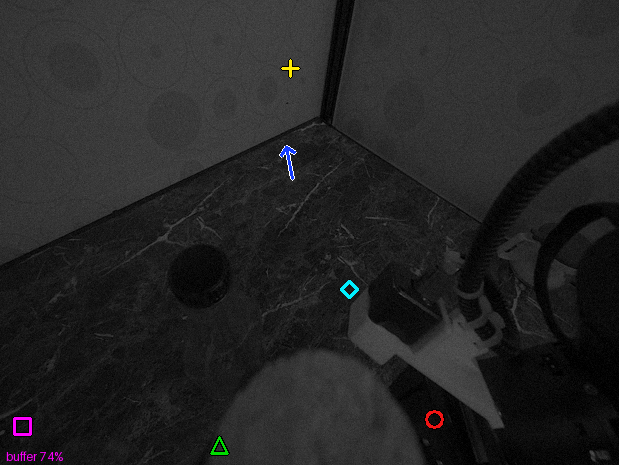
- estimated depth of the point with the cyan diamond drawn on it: 42.9 cm
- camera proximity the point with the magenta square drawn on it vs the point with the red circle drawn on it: the point with the red circle drawn on it
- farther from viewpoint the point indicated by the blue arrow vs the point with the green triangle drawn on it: the point indicated by the blue arrow
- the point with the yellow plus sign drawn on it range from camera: 60.8 cm
